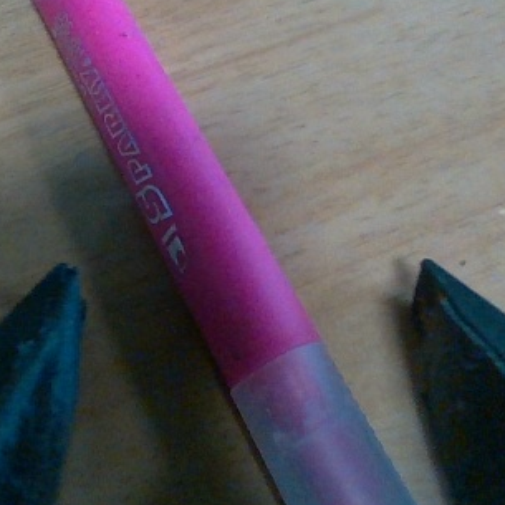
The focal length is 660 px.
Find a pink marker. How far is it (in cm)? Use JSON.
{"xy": [345, 494], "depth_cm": 8.5}
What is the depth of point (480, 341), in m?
0.081
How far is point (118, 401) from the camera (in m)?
0.102
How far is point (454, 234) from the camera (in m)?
0.112
